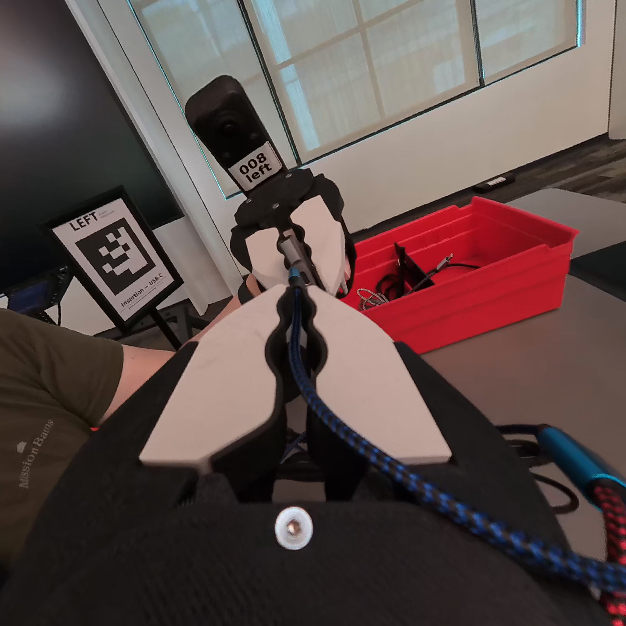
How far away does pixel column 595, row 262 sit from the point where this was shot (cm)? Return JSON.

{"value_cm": 45.5}

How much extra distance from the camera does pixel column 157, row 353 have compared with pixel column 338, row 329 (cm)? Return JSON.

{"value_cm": 34.4}

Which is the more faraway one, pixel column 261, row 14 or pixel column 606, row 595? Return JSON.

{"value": "pixel column 261, row 14"}

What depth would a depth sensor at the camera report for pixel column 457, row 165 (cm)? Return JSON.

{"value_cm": 275.2}

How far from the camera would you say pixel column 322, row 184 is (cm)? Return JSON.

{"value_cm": 24.0}

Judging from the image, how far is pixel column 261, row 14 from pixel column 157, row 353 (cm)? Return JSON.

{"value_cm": 283.5}

